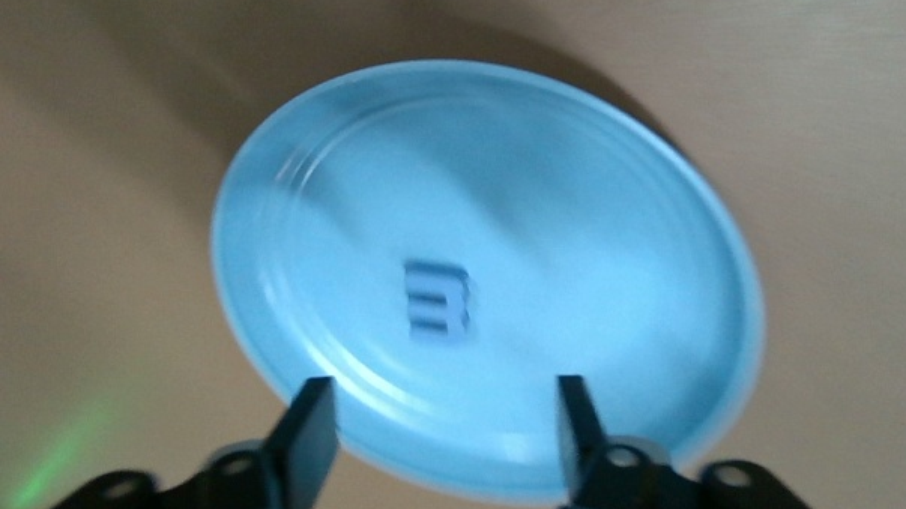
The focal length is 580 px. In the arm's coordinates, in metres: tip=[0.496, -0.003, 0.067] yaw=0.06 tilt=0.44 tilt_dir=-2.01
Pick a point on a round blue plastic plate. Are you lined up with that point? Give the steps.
Round blue plastic plate: pixel (448, 236)
Where the gripper would land: (490, 265)
Gap right in the image ≈ -0.015 m
Gap up in the image ≈ 0.012 m
Image right, in the arm's axes = (cos(yaw), sin(yaw)) = (cos(0.06), sin(0.06)) = (0.998, 0.060)
Image up, in the arm's axes = (-sin(yaw), cos(yaw)) = (-0.060, 0.998)
Move = gap right · image right + gap up · image up = -0.015 · (0.998, 0.060) + 0.012 · (-0.060, 0.998) = (-0.016, 0.011) m
New position = tip + move = (0.496, -0.003) + (-0.016, 0.011) = (0.480, 0.008) m
Distance to move = √((-0.016)² + 0.011²) = 0.019 m
Lined up (within 0.02 m)? 0.019 < 0.02, so yes
